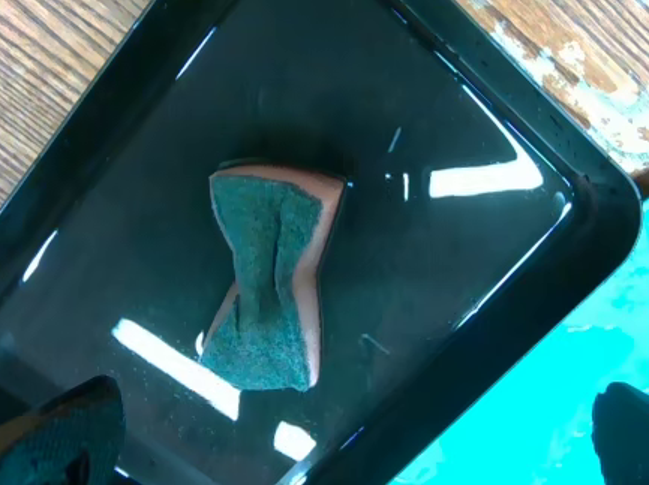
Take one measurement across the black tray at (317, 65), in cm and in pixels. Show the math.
Physical size ≈ 19.3 cm
Edges: (71, 115), (412, 456)
Size in the image = √((412 − 71)² + (456 − 115)²) = 482 px
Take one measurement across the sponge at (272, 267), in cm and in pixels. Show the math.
Physical size ≈ 9.5 cm
Edges: (266, 389), (277, 166)
Size in the image = √((277 − 266)² + (389 − 166)²) = 223 px
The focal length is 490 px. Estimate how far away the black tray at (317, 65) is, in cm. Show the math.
Depth = focal length × physical size ÷ size in the image = 490 × 19.3 ÷ 482 = 19.6 cm
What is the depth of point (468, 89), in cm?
20.5
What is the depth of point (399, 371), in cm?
23.7
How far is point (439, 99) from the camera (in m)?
0.21
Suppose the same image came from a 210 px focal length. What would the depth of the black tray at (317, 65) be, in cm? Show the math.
Depth = focal length × physical size ÷ size in the image = 210 × 19.3 ÷ 482 = 8.4 cm
